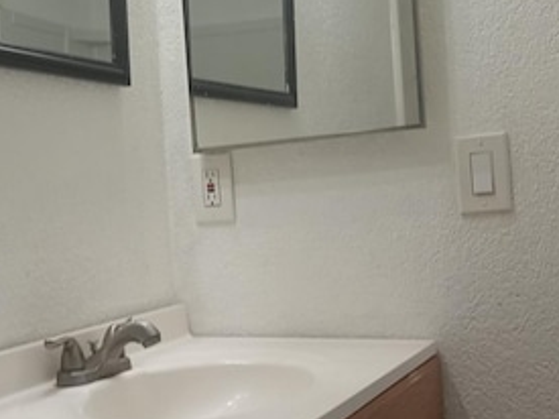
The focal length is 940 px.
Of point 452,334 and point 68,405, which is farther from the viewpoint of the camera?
point 452,334

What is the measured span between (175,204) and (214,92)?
0.78ft

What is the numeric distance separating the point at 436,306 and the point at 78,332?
0.63 m

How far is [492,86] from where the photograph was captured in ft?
5.45

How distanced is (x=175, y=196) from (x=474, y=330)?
0.62 m

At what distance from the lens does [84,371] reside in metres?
1.44

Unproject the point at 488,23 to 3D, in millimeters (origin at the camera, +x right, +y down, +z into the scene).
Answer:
(354, -317, 1663)

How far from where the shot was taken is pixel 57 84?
5.12 feet

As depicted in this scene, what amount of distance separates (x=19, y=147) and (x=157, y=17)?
1.74ft

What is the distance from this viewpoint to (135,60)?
1800 mm

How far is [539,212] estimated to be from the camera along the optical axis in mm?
1631

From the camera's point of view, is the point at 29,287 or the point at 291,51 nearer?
the point at 29,287

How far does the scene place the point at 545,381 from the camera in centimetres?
164

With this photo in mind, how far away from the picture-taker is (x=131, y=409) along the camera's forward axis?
58.1 inches

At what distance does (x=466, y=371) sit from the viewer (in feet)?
5.50

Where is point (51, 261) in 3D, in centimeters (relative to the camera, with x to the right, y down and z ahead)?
(-37, 9, 152)

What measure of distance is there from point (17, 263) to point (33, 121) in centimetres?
23

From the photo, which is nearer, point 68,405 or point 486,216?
point 68,405

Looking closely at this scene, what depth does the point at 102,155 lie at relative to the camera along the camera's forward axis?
1677 millimetres

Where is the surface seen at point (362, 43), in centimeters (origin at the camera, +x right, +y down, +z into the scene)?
(15, -30, 176)

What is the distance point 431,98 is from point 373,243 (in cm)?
28
